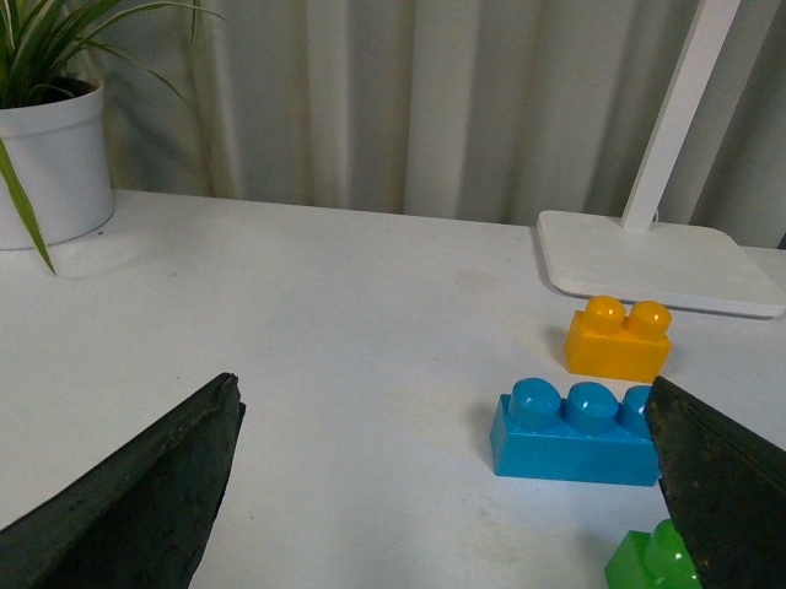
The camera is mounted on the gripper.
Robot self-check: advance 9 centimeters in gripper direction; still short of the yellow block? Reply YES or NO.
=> YES.
